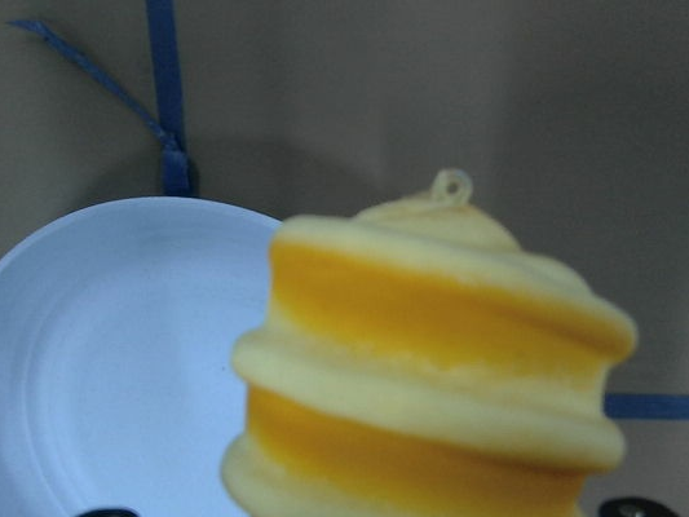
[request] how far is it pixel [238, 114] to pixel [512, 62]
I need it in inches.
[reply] 3.6
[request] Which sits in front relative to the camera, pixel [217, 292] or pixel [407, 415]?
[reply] pixel [407, 415]
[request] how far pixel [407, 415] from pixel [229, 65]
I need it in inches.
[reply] 6.1
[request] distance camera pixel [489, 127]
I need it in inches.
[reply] 7.8
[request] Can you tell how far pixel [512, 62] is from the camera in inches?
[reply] 7.6
